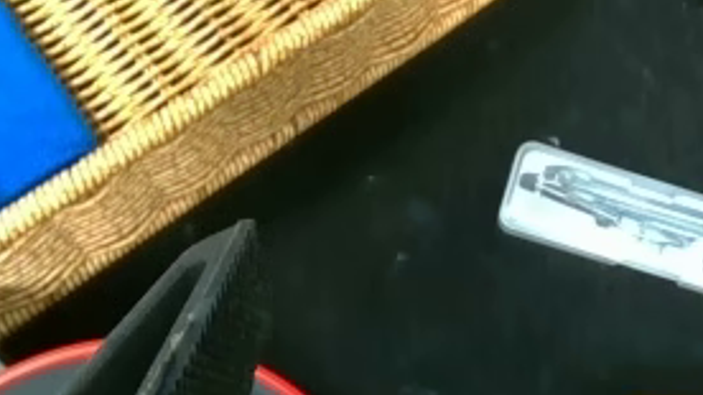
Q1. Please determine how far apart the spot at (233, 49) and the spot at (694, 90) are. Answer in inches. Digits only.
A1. 7.4

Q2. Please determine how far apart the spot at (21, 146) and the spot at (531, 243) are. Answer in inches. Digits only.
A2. 7.1

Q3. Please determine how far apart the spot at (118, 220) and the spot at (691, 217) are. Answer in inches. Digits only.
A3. 8.2

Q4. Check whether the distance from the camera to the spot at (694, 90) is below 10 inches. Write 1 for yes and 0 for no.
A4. 0

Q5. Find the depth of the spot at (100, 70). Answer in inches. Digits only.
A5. 13.2

